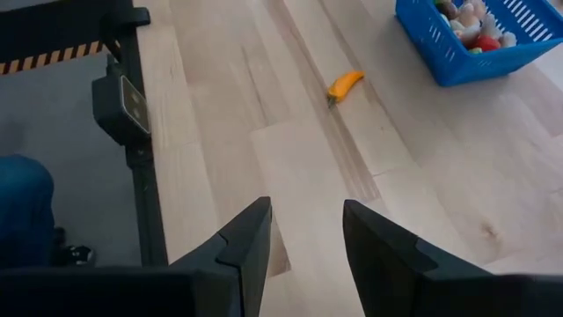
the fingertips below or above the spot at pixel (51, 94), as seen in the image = below
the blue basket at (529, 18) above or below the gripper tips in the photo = above
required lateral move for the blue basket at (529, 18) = right
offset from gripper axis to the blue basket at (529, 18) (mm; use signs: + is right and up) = 237, 90
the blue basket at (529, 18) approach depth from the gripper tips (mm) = 223
